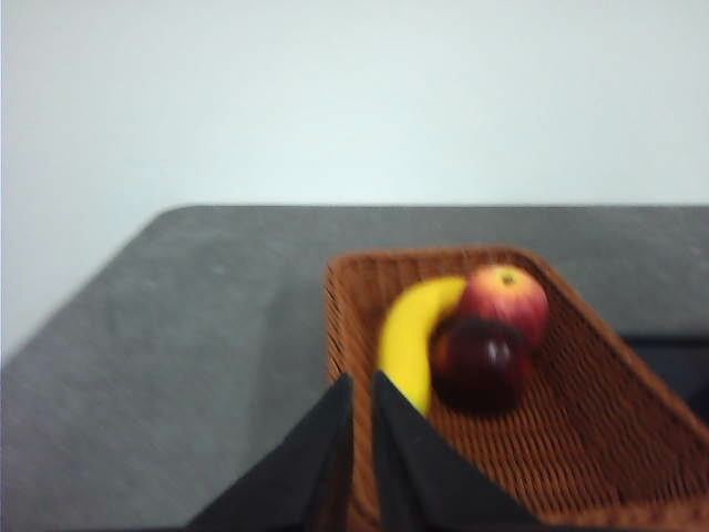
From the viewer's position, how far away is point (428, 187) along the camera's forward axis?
0.746m

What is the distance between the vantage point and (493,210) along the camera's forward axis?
742mm

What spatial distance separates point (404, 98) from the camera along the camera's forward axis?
2.249 feet

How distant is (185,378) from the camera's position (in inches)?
15.83

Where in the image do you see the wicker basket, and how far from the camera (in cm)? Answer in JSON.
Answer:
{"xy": [576, 421], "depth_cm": 33.9}

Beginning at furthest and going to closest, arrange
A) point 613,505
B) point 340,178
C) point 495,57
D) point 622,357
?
point 340,178 → point 495,57 → point 622,357 → point 613,505

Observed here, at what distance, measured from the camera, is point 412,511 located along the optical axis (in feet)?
0.244

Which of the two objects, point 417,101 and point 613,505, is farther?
point 417,101

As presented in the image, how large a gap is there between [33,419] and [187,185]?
44.1cm

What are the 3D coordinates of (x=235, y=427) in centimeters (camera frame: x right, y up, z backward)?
(-8.9, -11.3, -35.4)

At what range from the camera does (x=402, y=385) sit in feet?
1.049

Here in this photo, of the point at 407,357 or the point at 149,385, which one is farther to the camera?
the point at 149,385

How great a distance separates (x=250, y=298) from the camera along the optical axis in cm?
51.5

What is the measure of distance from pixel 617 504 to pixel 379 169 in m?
0.539

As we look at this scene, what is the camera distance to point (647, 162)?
2.405ft

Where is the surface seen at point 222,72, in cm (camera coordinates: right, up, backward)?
(-18.6, 25.6, -66.7)

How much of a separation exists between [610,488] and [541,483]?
0.130ft

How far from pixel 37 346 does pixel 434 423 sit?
13.75 inches
